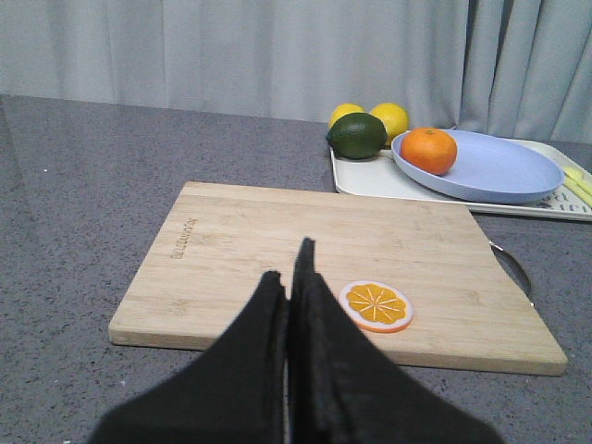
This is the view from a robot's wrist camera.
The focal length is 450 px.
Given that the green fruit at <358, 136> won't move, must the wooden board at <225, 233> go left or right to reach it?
Right
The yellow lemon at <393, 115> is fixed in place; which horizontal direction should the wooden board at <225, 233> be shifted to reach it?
Right
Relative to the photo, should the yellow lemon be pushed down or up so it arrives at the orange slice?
Down
